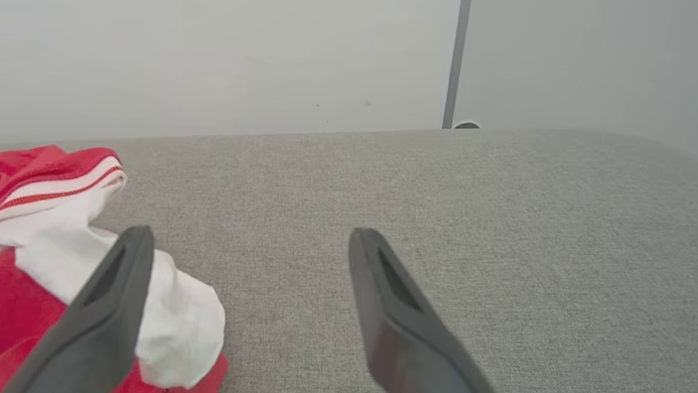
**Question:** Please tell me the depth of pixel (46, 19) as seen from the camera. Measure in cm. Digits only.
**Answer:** 53.1

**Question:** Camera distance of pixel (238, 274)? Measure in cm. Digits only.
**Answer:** 26.3

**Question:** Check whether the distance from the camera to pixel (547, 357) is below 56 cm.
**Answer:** yes

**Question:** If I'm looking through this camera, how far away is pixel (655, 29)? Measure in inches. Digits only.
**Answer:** 27.7

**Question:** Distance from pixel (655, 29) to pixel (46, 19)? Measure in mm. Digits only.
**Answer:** 758

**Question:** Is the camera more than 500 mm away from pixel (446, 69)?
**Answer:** yes

